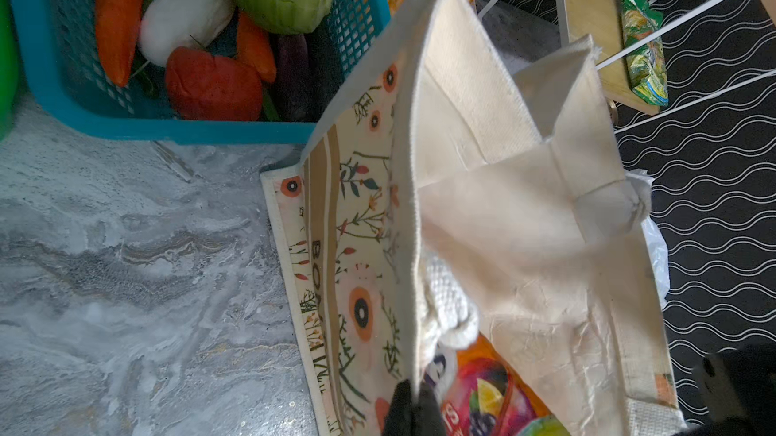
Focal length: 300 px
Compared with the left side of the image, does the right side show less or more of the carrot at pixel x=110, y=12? less
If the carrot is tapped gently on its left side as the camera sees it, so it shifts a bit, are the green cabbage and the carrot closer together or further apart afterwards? closer together
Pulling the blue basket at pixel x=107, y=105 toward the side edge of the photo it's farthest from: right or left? right
